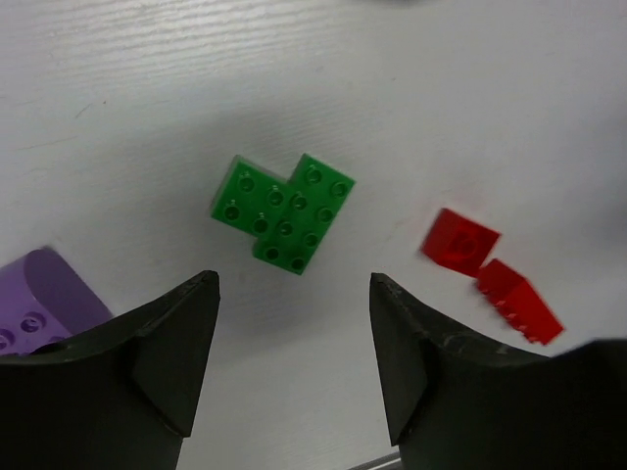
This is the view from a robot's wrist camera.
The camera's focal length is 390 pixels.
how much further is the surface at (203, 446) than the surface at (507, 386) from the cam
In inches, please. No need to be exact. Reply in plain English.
Around 9 inches, I think.
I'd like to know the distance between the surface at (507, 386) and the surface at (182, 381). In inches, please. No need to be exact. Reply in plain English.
The distance is about 4 inches.
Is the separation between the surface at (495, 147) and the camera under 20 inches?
yep
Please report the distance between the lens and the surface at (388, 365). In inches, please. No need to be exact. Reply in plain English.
5 inches, roughly.
